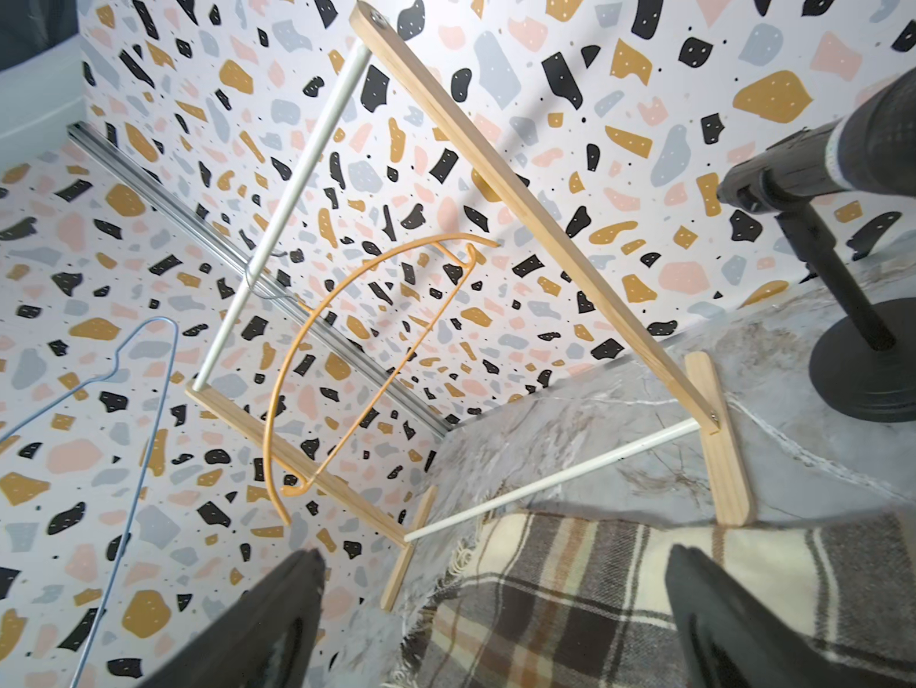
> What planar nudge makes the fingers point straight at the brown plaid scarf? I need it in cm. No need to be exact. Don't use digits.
right: five centimetres / down: twenty-nine centimetres
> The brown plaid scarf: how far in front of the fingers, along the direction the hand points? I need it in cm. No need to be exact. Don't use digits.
sixteen centimetres
